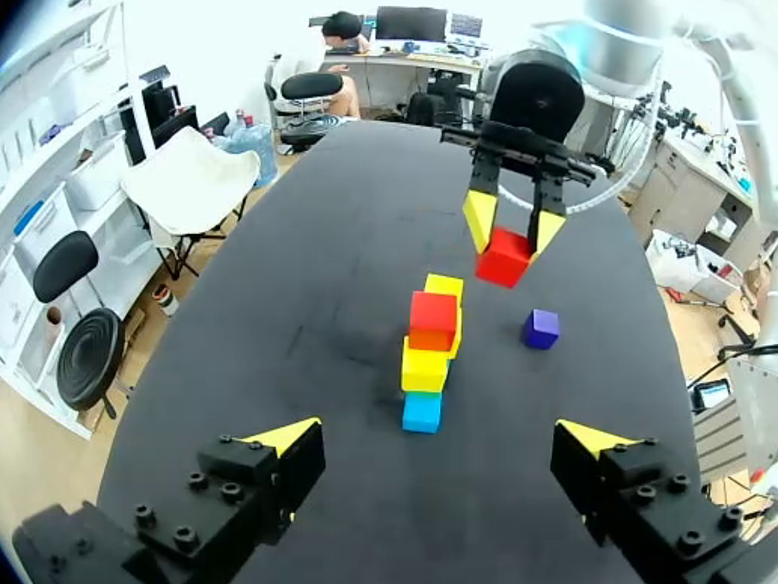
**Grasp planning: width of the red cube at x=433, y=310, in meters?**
0.029 m.

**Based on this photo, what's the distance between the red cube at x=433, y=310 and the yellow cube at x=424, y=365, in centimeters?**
3.9 cm.

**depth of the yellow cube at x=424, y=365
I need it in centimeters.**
21.6 cm.

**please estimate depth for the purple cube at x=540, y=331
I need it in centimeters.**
32.3 cm.

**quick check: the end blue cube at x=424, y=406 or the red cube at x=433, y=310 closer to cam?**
The red cube.

